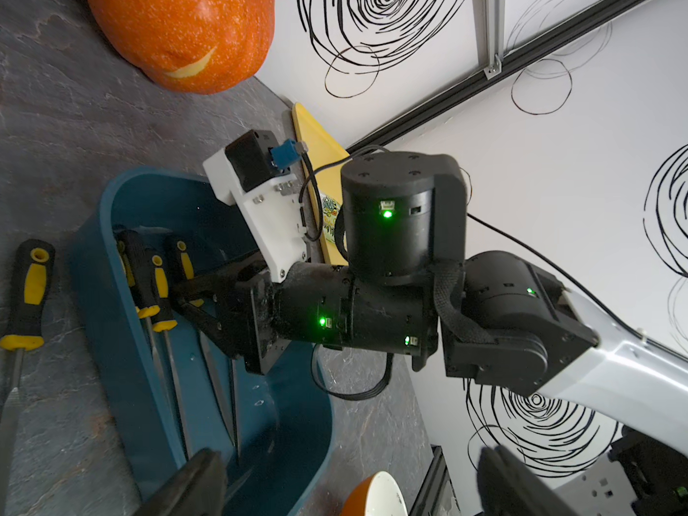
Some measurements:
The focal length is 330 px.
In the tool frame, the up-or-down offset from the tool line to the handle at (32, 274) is 4 mm up.
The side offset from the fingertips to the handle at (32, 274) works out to 182 mm to the left.
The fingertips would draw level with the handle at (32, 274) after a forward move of 105 mm.
